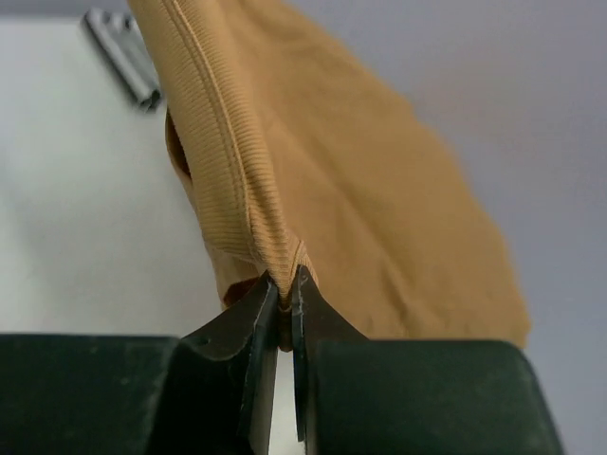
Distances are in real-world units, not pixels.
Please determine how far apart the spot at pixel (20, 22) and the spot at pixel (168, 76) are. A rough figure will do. Around 707 mm, point to point.
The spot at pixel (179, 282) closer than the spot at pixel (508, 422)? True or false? false
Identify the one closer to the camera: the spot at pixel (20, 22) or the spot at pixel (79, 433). The spot at pixel (79, 433).
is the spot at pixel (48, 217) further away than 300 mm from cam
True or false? true
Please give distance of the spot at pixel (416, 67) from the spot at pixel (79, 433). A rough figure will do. Estimated: 596 mm.
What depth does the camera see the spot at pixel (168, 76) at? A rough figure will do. Maybe 164 mm.
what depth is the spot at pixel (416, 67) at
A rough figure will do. I'd say 535 mm.
